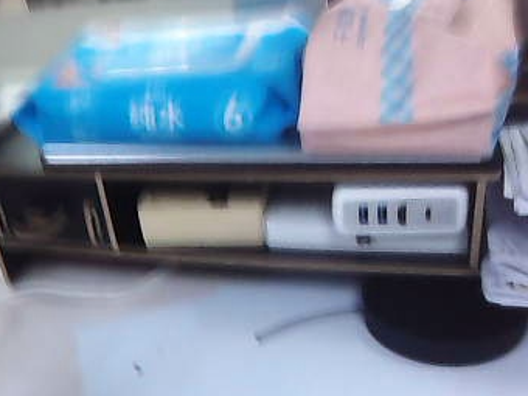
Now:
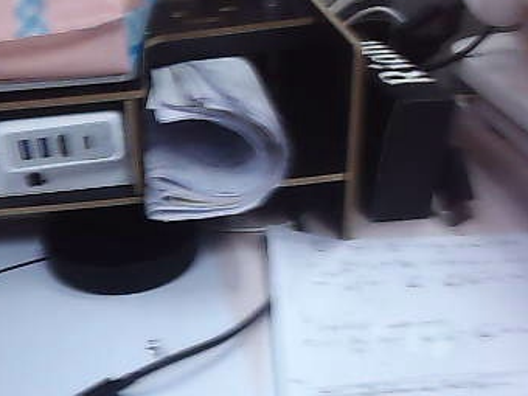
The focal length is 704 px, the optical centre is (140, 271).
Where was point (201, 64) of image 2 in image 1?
out of view
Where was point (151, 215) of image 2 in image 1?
[490, 296]
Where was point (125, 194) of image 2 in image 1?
[456, 265]
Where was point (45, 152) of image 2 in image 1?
[384, 220]
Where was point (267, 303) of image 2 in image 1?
out of view
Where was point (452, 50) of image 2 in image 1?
out of view
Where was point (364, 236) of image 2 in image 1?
out of view
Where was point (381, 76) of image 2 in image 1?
out of view
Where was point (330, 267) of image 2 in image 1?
out of view
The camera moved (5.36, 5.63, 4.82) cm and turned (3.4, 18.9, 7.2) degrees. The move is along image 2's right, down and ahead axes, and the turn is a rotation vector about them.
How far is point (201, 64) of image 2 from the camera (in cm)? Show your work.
In image 1: out of view, so can't triangulate
Estimated depth ~ 45.3 cm
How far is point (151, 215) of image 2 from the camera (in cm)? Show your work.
In image 1: (490, 296)
Lens distortion: small
Without the rotation = (490, 296) rotated by (-3.4, -18.9, -7.2) degrees = (237, 308)
Shift in y = 308 - 215 = 93 px
Pixels from centre = 308 - 271 = 37 px
Depth = (focal length * move down - pixels from centre * move ahead) / shift = (704 * 5.63 - 37 * 4.82) / 93 = (3963.52 - 178.34) / 93 = 3785.18 / 93 = 40.7 cm
